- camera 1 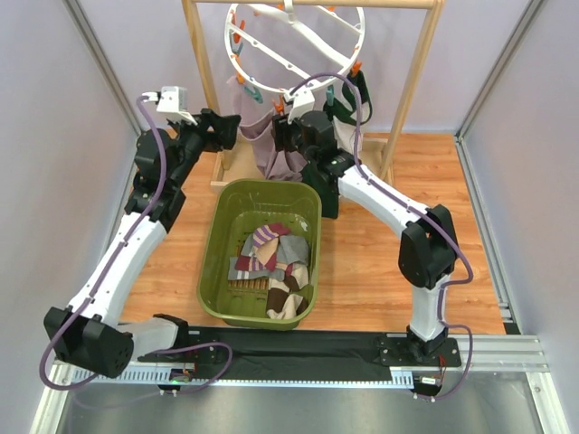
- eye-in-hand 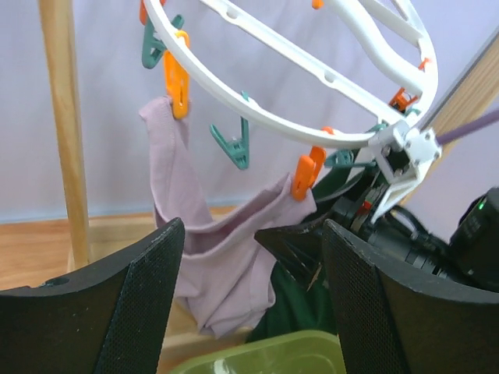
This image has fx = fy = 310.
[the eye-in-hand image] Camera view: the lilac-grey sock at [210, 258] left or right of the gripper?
Left
